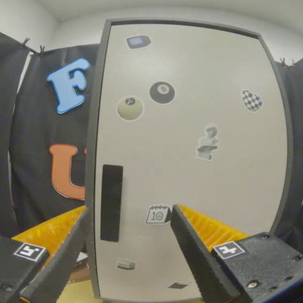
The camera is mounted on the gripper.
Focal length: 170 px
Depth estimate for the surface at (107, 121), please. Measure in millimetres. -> approximately 304 mm
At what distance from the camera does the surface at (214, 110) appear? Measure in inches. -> approximately 11.5 in
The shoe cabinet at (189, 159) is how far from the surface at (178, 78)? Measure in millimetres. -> approximately 174 mm
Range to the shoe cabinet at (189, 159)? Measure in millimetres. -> approximately 291 mm
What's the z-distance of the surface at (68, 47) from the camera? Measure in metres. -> approximately 0.818 m
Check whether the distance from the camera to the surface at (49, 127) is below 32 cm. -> no
